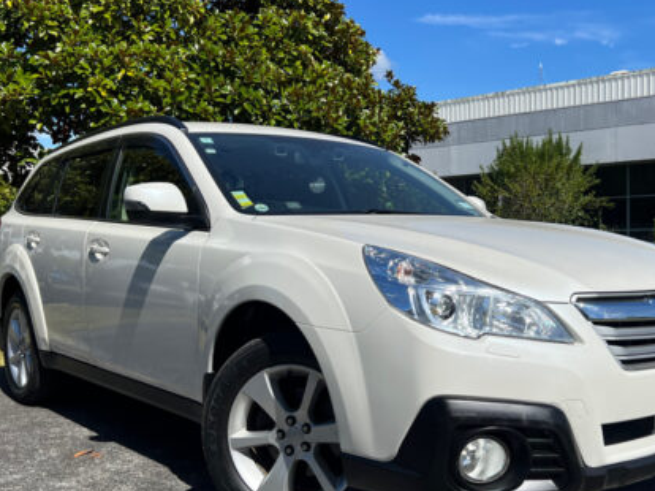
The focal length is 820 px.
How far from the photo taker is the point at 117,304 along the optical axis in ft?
13.5

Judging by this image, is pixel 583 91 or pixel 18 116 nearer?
pixel 18 116

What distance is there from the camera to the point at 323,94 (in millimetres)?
10742

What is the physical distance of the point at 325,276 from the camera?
290cm

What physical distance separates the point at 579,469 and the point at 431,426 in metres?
0.51

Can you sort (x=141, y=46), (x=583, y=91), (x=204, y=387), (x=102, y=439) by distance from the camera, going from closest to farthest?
(x=204, y=387) → (x=102, y=439) → (x=141, y=46) → (x=583, y=91)

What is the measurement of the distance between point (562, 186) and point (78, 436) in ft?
72.8

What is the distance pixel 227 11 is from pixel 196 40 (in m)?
1.10

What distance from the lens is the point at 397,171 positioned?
14.9ft

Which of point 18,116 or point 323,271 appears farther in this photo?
point 18,116

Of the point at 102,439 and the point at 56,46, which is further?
the point at 56,46

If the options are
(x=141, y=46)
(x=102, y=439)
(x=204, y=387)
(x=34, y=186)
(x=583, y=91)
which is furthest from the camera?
(x=583, y=91)

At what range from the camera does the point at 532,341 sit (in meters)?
2.58

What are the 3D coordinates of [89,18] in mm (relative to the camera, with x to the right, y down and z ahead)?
(-2903, -2766, 10378)

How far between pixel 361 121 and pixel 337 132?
0.42 meters

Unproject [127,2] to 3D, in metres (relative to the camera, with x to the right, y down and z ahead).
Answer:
(-2.48, -3.01, 10.54)

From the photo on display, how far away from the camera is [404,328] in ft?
8.54

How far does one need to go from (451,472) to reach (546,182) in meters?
23.7

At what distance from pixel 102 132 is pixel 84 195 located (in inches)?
15.5

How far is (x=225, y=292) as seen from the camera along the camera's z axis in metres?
3.28

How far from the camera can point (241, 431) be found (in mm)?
3173

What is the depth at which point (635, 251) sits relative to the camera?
3244 mm

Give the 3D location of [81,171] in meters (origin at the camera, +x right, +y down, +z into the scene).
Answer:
(-1.48, -0.44, 5.07)
